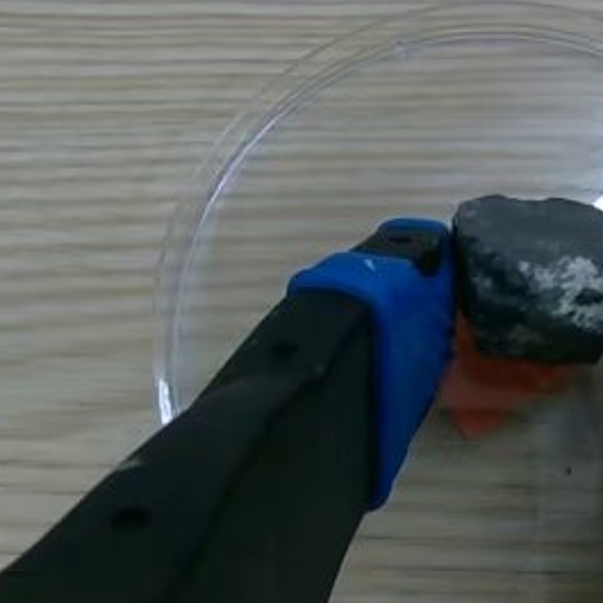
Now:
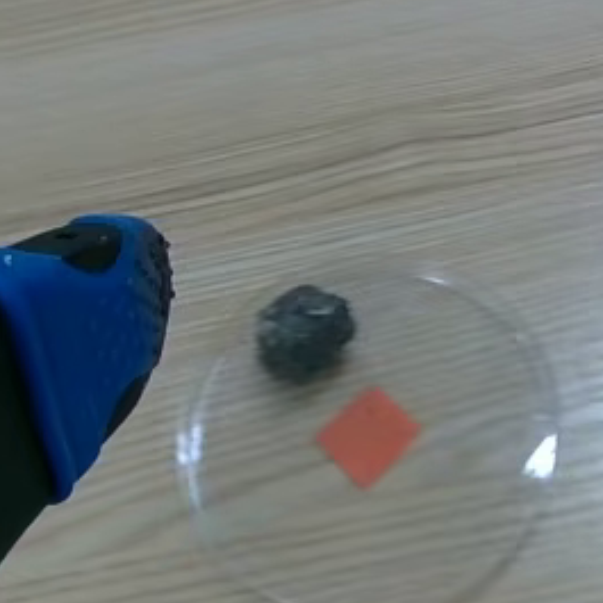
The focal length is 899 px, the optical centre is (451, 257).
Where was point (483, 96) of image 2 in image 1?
out of view
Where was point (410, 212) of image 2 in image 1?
out of view
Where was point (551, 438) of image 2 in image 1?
out of view
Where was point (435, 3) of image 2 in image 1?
out of view
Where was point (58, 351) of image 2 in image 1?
on the gripper
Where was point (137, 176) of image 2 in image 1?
out of view
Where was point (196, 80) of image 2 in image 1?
out of view
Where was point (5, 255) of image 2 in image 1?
on the gripper
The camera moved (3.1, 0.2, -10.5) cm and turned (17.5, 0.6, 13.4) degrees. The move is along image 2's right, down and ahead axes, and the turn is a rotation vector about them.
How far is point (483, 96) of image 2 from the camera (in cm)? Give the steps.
Same point in image 1: out of view, so can't triangulate
Estimated depth ≈ 27.5 cm
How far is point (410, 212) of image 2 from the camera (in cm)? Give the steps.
Same point in image 1: out of view, so can't triangulate
Estimated depth ≈ 25.4 cm
